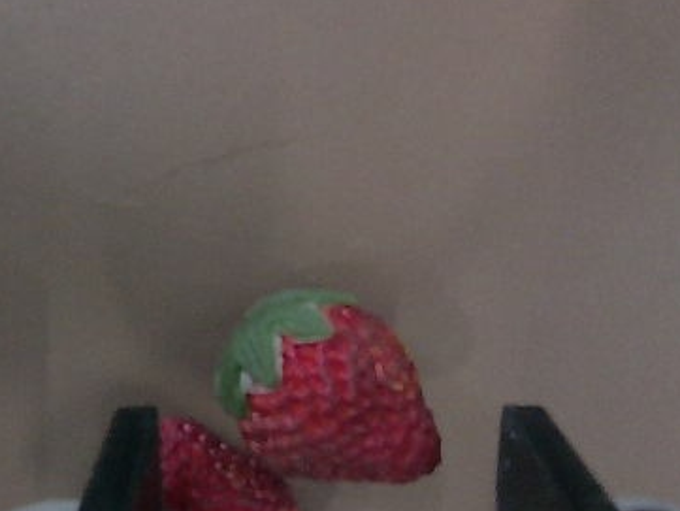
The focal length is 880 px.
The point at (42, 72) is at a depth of 144 mm.
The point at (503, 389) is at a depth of 171 mm.
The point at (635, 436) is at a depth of 177 mm.
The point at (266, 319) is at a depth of 143 mm.
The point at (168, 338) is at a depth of 163 mm.
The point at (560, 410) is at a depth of 174 mm.
